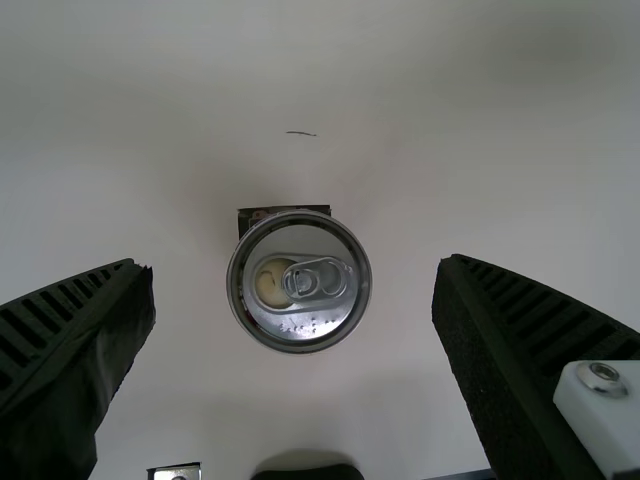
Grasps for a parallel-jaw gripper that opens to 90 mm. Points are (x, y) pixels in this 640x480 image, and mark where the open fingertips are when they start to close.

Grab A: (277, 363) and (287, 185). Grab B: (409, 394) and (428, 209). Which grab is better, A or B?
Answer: A

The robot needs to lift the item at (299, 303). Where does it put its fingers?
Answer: [[224, 329], [363, 223]]

